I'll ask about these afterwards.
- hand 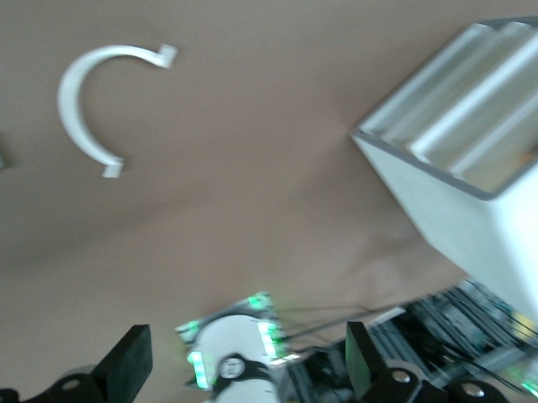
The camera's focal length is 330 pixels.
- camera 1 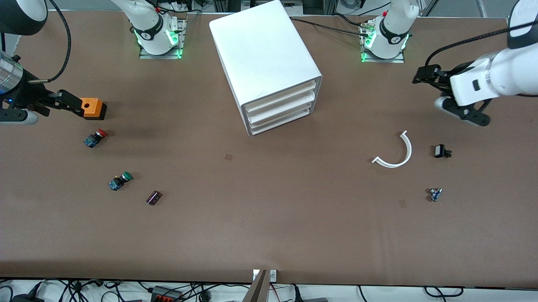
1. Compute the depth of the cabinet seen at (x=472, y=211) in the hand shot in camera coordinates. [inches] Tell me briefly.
The camera is 14.8 in from the cabinet seen at (x=472, y=211) in the hand shot.
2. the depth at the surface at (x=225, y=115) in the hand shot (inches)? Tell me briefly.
19.6 in.
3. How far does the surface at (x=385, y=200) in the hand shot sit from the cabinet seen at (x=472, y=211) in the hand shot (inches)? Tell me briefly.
~11.3 in
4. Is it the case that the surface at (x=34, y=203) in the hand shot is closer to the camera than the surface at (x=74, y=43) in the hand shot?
nope
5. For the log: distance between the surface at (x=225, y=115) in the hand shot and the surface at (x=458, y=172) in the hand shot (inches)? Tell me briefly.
~12.7 in
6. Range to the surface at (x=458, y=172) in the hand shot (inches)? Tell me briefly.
Maybe 15.3 in.
